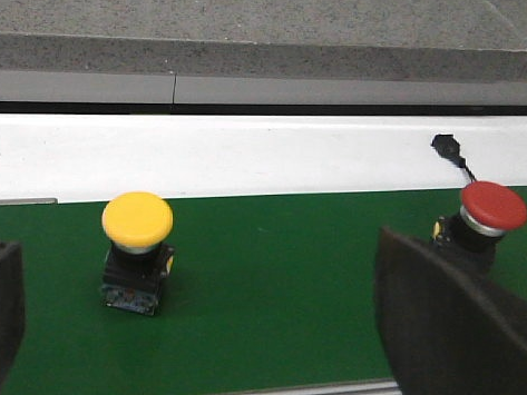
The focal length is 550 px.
Measured across, the pale yellow button comes to 36 mm.
From where the picture was taken, the green conveyor belt is about 347 mm away.
The range from the camera to the pale yellow button is 290 mm.
